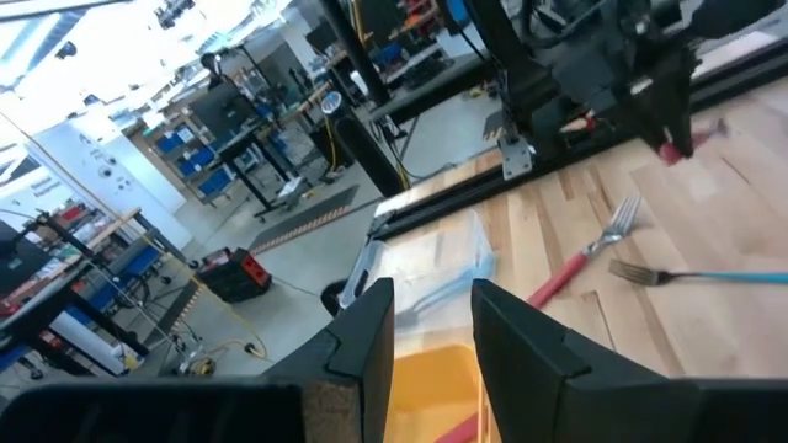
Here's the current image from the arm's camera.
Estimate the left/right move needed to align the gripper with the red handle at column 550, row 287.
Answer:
6.5 inches right
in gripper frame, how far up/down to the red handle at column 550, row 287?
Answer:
6.6 inches down
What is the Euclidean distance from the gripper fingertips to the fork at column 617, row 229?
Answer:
17.4 inches
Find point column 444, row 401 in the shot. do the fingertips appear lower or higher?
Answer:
higher
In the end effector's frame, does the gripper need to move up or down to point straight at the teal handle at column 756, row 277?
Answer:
down
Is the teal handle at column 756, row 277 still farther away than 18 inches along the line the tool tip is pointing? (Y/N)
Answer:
N
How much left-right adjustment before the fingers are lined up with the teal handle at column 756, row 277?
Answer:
11.9 inches right
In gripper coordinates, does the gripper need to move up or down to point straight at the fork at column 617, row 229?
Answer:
down
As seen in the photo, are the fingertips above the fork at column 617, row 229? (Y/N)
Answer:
N
